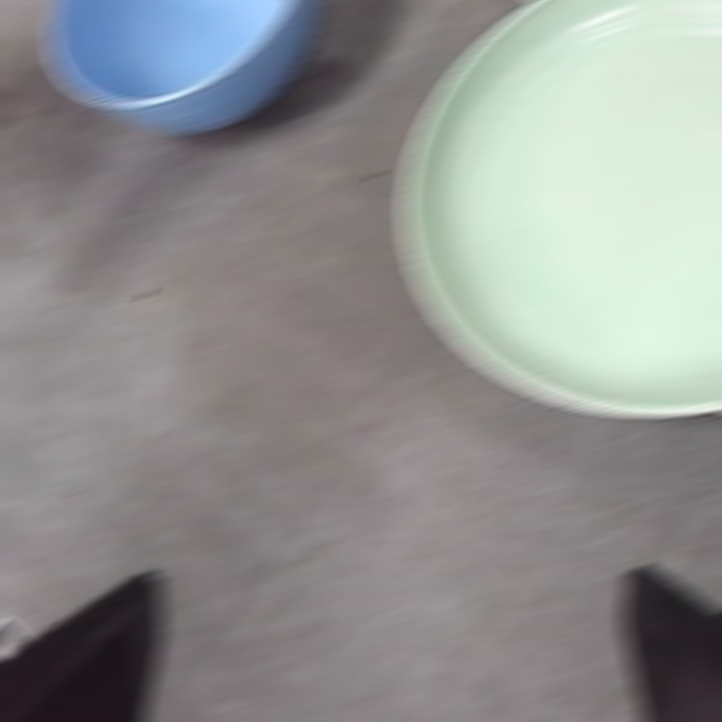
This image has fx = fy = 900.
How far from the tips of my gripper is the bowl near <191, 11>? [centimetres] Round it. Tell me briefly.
About 44 cm straight-line.
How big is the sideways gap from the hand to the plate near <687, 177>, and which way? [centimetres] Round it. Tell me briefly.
Roughly 12 cm right for the plate near <687, 177>.
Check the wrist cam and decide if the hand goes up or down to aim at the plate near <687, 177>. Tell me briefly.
Should be up.
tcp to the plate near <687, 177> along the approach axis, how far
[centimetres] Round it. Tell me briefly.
Still 26 cm.
